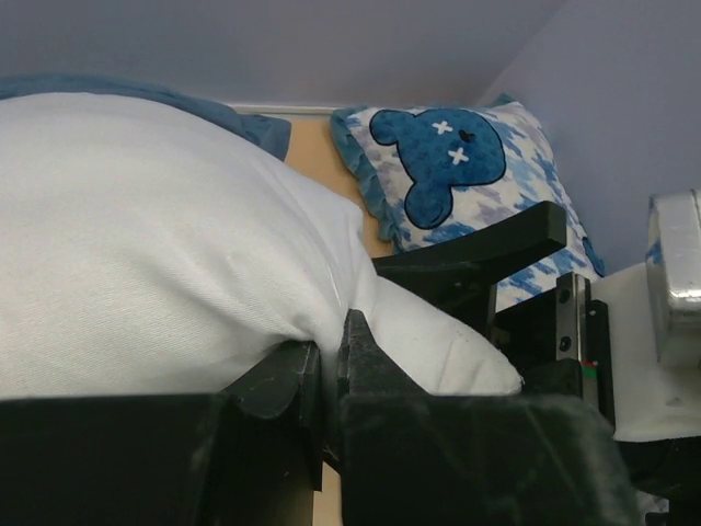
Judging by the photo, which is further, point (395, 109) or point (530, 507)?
point (395, 109)

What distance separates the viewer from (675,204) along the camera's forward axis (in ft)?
0.395

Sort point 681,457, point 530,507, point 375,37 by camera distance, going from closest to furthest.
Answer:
point 530,507, point 681,457, point 375,37

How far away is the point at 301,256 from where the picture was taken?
116 mm

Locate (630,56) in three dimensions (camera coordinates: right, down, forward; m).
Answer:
(0.426, -0.327, 0.652)

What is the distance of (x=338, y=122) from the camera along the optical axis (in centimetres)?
73.4

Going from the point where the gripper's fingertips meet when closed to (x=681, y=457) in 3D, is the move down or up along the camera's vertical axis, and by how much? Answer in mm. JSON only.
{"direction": "down", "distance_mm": 65}

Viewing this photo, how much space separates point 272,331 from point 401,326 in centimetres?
6.2

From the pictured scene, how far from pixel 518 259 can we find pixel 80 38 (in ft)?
1.976

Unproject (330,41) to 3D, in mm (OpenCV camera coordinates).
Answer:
(-36, -350, 654)

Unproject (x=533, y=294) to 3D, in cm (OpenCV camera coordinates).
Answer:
(24.6, 3.4, 58.2)

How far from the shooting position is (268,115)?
73.0 cm

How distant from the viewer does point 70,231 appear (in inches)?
3.95

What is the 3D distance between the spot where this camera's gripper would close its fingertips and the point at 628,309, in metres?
0.106

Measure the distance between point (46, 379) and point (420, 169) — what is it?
23.88 inches

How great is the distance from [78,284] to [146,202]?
25 millimetres

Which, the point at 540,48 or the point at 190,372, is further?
the point at 540,48

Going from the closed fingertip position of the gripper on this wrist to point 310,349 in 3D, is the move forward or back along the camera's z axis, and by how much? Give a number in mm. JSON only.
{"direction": "back", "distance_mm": 46}

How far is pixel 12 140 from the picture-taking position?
112 millimetres

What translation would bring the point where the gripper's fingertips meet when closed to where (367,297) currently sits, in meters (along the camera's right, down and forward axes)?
(0.011, -0.006, -0.001)

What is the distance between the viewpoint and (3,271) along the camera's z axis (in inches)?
3.71

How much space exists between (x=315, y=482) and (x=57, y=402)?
0.077 meters

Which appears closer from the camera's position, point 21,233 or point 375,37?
point 21,233

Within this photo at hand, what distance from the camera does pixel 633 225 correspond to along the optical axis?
0.686 meters

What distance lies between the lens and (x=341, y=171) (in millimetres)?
734

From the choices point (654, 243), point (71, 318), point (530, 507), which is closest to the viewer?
point (530, 507)
